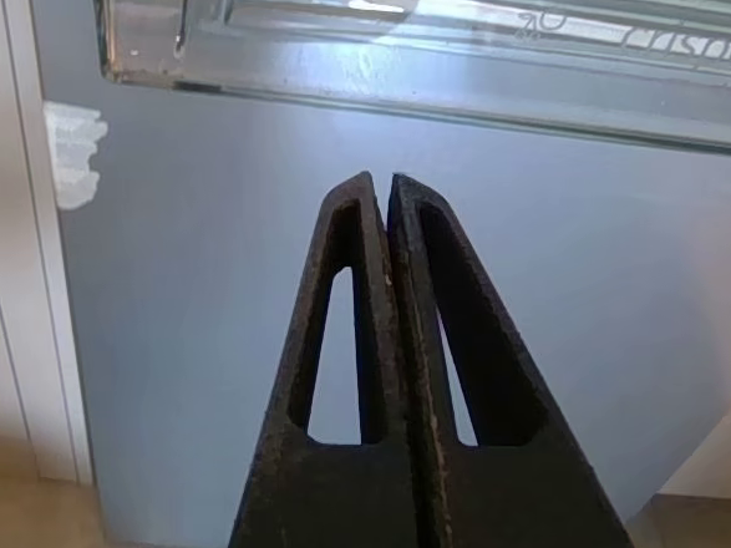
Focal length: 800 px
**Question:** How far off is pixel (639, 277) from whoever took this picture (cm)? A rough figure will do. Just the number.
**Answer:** 66

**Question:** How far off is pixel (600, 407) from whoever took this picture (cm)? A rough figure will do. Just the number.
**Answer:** 81

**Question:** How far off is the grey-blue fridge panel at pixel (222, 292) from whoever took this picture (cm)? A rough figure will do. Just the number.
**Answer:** 66

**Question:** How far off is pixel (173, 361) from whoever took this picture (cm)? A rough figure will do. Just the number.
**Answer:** 73

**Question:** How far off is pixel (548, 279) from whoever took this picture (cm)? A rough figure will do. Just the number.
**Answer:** 66

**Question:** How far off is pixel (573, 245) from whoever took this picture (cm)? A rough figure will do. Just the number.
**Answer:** 63

